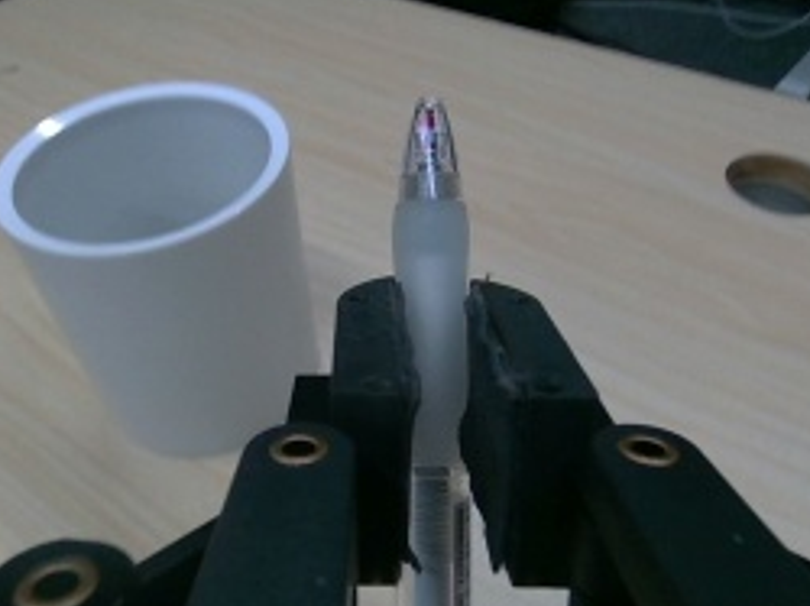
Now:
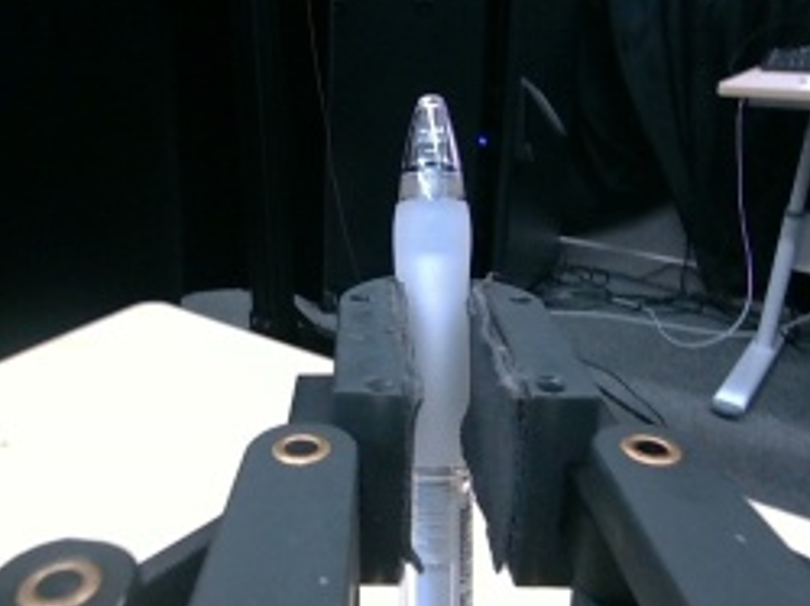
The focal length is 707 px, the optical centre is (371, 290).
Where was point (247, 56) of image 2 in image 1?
out of view
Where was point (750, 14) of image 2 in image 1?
out of view
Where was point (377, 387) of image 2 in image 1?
on the gripper
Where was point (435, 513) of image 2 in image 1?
moved
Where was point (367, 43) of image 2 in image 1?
out of view
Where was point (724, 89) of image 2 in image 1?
out of view
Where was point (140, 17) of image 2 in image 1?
out of view
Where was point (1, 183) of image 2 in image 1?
out of view
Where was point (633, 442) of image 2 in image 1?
on the gripper
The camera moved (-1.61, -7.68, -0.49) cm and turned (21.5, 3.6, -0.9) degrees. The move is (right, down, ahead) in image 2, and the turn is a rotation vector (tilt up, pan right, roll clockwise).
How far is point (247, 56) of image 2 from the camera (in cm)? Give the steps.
In image 1: out of view, so can't triangulate
Depth ≈ 156.0 cm
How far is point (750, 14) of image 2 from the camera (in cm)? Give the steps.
In image 1: out of view, so can't triangulate
Depth ≈ 186.7 cm
